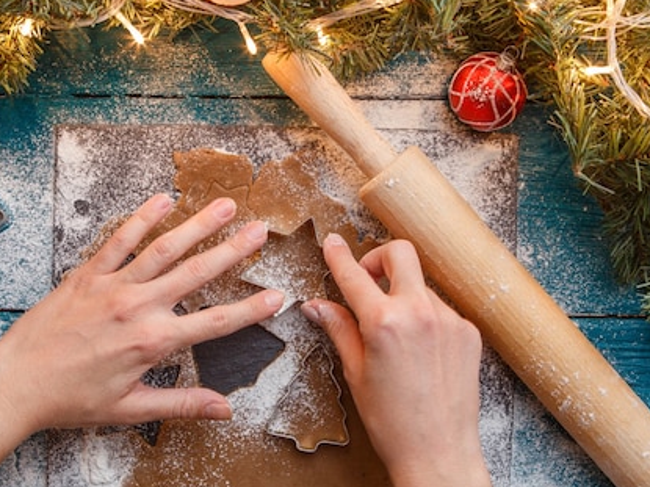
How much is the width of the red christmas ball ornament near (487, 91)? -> About 5.7 centimeters across.
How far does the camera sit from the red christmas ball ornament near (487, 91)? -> Roughly 75.1 centimeters.
